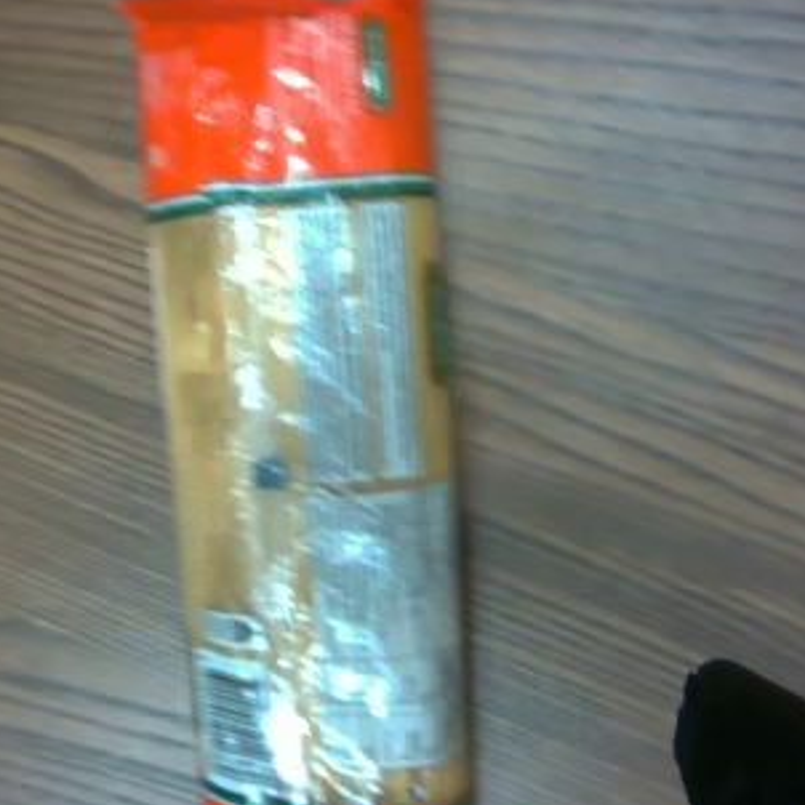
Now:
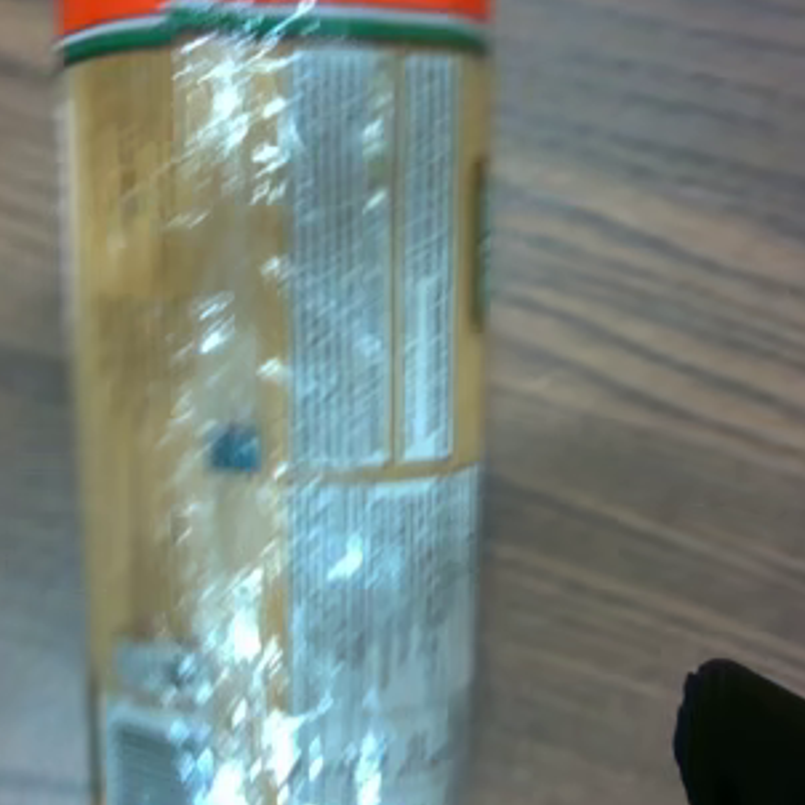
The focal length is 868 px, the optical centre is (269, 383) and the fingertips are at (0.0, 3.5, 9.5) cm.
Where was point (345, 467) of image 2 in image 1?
[343, 483]
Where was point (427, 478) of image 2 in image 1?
[402, 491]
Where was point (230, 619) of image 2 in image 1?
[273, 591]
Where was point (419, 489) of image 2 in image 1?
[396, 498]
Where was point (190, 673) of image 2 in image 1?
[250, 630]
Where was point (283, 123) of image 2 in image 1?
[284, 256]
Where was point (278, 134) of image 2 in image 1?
[280, 263]
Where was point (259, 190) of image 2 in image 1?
[272, 300]
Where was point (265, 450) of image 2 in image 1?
[289, 472]
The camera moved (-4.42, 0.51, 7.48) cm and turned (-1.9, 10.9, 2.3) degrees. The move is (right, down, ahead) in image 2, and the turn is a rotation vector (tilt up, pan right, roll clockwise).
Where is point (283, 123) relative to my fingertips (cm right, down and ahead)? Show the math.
In image 1: (284, 256)
Lens distortion: small
With the camera's turn undone = (284, 256) rotated by (1.9, -10.9, -2.3) degrees = (111, 227)
Disparity in x = 111 - 283 = -172 px
Pixels from centre = 111 - 269 = -158 px
Depth = (focal length × move right - pixels from centre × move ahead) / disparity = (868 × (-4.42) - (-158) × 7.48) / (-172) = (-3836.56 - (-1181.84)) / (-172) = -2654.72 / (-172) = 15.4 cm
Right of the camera = (x - centre x) × depth / focal length = (283 - 269) × 15.4 / 868 = 0.2 cm
Down from the camera = (y - centre y) × depth / focal length = (123 - 383) × 15.4 / 868 = -4.6 cm
Offset = (right, down, depth) - fingertips = (0.2, -4.6, 15.4) - (0.0, 3.5, 9.5) = (0.2, -8.1, 5.9) cm
Between the fingers? no
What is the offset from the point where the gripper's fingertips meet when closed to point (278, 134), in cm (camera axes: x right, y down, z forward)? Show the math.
In image 1: (280, 263)
Lens distortion: small
With the camera's turn undone = (280, 263) rotated by (1.9, -10.9, -2.3) degrees = (107, 234)
Disparity in x = 107 - 278 = -171 px
Pixels from centre = 107 - 269 = -162 px
Depth = (focal length × move right - pixels from centre × move ahead) / disparity = (868 × (-4.42) - (-162) × 7.48) / (-171) = (-3836.56 - (-1211.76)) / (-171) = -2624.8 / (-171) = 15.3 cm
Right of the camera = (x - centre x) × depth / focal length = (278 - 269) × 15.3 / 868 = 0.2 cm
Down from the camera = (y - centre y) × depth / focal length = (134 - 383) × 15.3 / 868 = -4.4 cm
Offset = (right, down, depth) - fingertips = (0.2, -4.4, 15.3) - (0.0, 3.5, 9.5) = (0.2, -7.9, 5.8) cm
Between the fingers? no
